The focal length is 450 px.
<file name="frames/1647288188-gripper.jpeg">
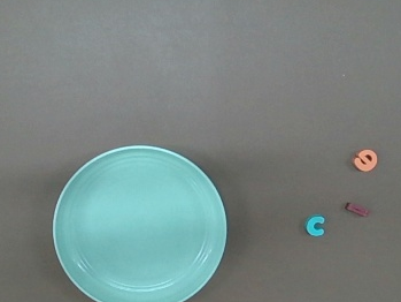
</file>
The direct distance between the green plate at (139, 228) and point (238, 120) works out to 171 mm.
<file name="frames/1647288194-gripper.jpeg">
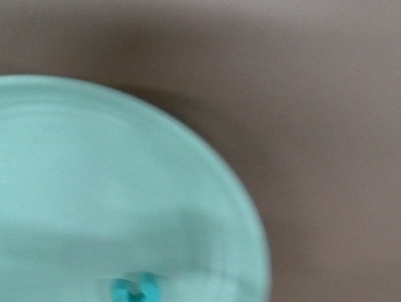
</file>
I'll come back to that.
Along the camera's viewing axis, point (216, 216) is 207 mm out.
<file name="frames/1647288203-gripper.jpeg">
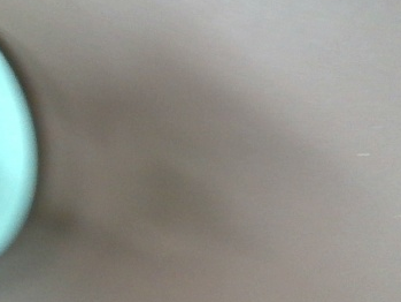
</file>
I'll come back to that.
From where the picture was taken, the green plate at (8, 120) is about 244 mm away.
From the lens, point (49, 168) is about 270 mm away.
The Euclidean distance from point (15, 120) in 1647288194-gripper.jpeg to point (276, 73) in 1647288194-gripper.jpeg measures 116 mm.
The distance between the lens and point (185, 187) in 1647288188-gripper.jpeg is 518 mm.
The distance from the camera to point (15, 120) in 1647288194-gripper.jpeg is 191 mm.
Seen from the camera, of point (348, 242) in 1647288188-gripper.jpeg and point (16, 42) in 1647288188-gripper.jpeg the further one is point (348, 242) in 1647288188-gripper.jpeg.
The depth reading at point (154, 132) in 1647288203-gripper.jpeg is 266 mm.
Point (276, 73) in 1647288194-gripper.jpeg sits 200 mm from the camera.
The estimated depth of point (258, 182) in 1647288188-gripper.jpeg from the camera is 534 mm.
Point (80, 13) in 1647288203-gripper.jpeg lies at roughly 246 mm from the camera.
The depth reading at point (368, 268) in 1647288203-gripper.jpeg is 295 mm.
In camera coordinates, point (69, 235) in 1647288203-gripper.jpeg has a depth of 283 mm.
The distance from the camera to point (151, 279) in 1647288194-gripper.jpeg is 225 mm.
